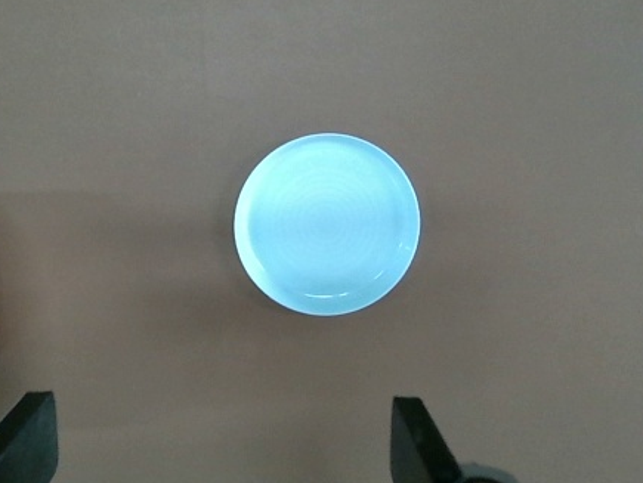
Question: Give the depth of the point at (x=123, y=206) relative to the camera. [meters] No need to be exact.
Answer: 0.56

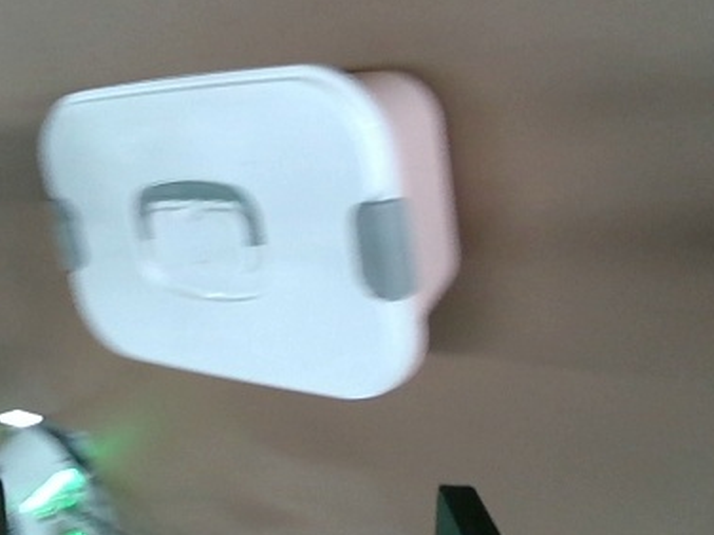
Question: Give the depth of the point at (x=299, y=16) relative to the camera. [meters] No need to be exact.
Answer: 0.61

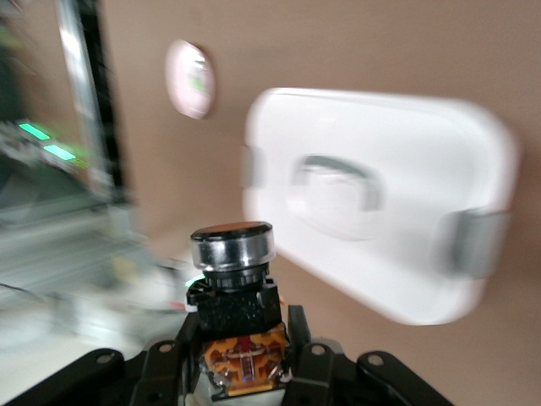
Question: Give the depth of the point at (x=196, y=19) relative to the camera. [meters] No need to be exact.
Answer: 0.78

